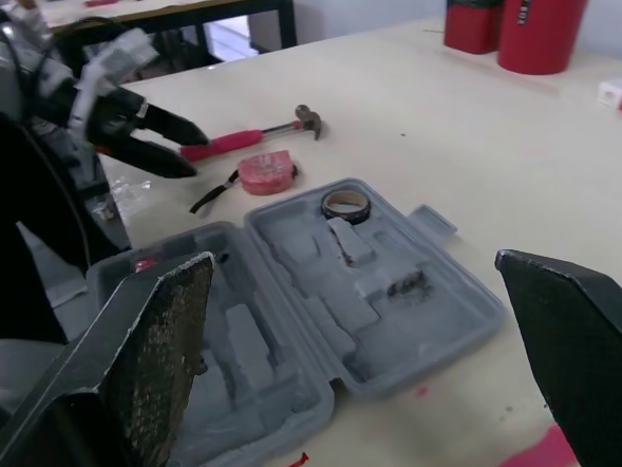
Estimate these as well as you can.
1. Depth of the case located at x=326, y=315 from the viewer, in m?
0.274 m
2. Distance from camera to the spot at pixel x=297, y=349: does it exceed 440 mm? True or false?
False
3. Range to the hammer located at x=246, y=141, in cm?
49.5 cm
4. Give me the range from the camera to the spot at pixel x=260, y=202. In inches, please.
16.1 in
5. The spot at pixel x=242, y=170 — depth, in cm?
43.0 cm
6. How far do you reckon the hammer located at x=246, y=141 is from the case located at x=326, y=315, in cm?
29.1 cm
